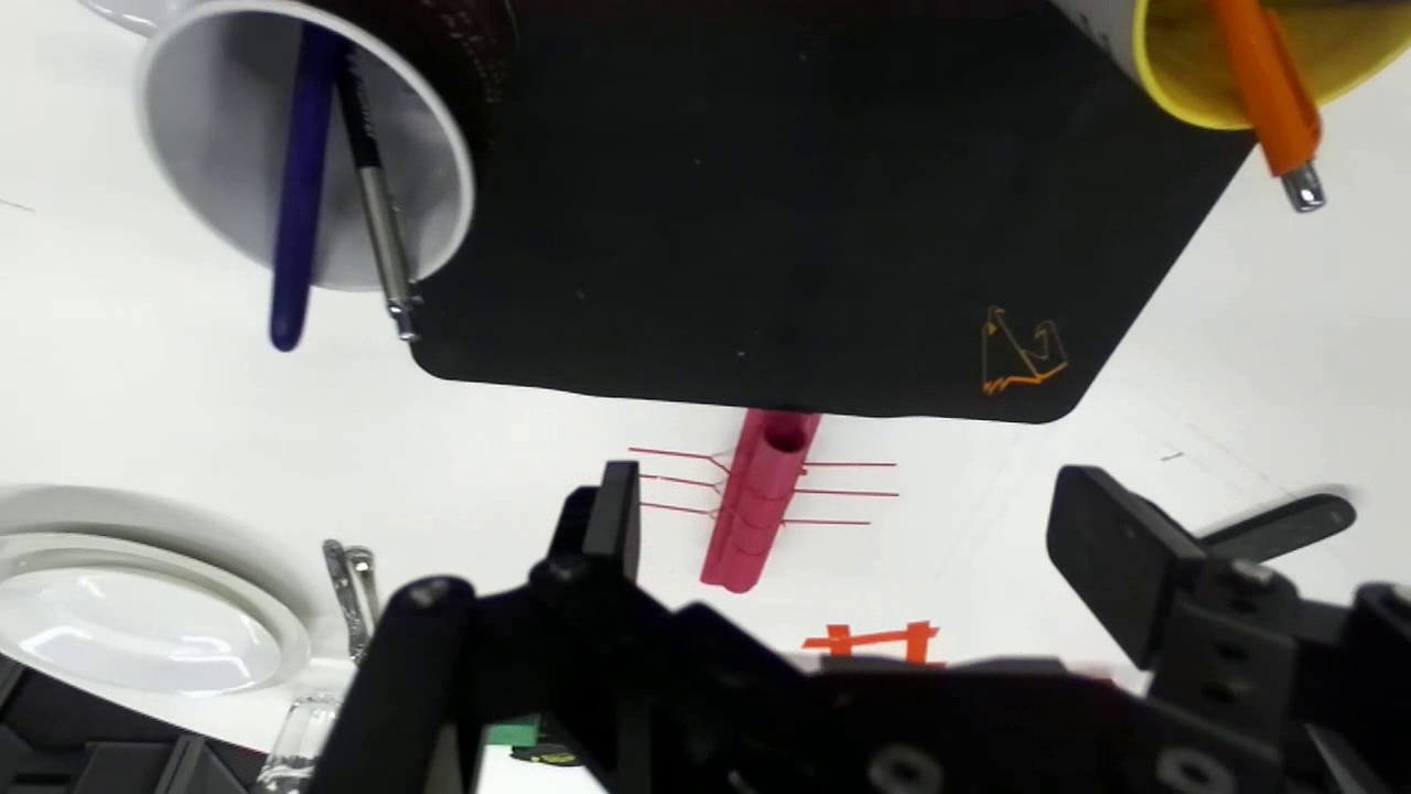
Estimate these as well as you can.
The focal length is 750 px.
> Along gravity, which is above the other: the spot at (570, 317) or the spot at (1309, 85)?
the spot at (1309, 85)
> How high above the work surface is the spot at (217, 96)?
7.3 centimeters
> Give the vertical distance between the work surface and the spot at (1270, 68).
9.4 centimeters
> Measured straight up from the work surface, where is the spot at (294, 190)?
8.7 centimeters
